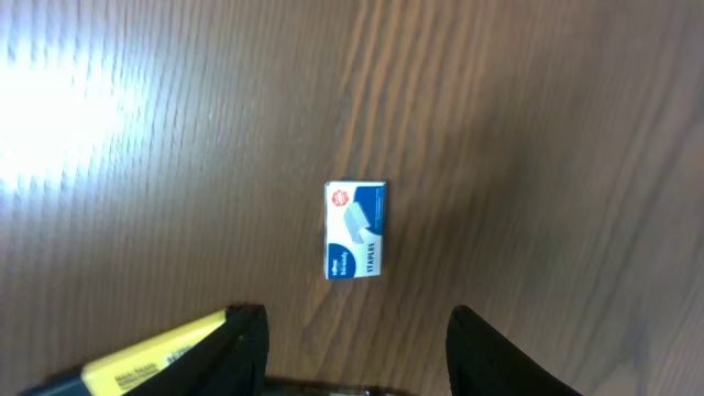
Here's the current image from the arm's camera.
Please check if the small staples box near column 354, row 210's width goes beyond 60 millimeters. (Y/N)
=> N
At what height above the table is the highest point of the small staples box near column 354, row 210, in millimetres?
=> Its top is 17 millimeters up.
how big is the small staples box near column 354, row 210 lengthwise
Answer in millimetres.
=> Somewhere around 53 millimeters.
